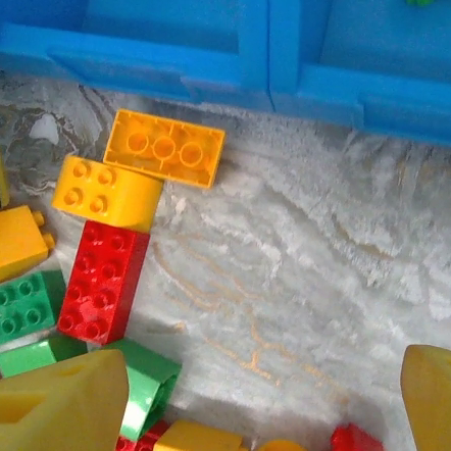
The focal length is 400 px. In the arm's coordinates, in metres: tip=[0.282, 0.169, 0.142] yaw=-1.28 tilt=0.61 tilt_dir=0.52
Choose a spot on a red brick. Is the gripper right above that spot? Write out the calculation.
Red brick: pixel (104, 281)
Going straight down, the gripper lands at: (301, 316)
Error right in the image ≈ -0.104 m
Error up in the image ≈ 0.021 m
Image right, in the arm's axes = (cos(yaw), sin(yaw)) = (cos(-1.28), sin(-1.28)) = (0.287, -0.958)
Image up, in the arm's axes = (-sin(yaw), cos(yaw)) = (0.958, 0.287)
Move = error right × image right + error up × image up = -0.104 × (0.287, -0.958) + 0.021 × (0.958, 0.287) = (-0.010, 0.106) m
Target = tip + move = (0.282, 0.169) + (-0.010, 0.106) = (0.272, 0.275) m
Distance to move = √((-0.010)² + 0.106²) = 0.106 m
Lined up (within 0.02 m)? 0.106 ≥ 0.02, so no
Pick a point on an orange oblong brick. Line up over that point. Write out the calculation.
Orange oblong brick: pixel (163, 149)
Going straight down, the gripper lands at: (301, 316)
Error right in the image ≈ -0.071 m
Error up in the image ≈ 0.092 m
Image right, in the arm's axes = (cos(yaw), sin(yaw)) = (cos(-1.28), sin(-1.28)) = (0.287, -0.958)
Image up, in the arm's axes = (-sin(yaw), cos(yaw)) = (0.958, 0.287)
Move = error right × image right + error up × image up = -0.071 × (0.287, -0.958) + 0.092 × (0.958, 0.287) = (0.068, 0.094) m
Target = tip + move = (0.282, 0.169) + (0.068, 0.094) = (0.350, 0.263) m
Distance to move = √(0.068² + 0.094²) = 0.116 m
Lined up to begin with (within 0.02 m)? 0.116 ≥ 0.02, so no
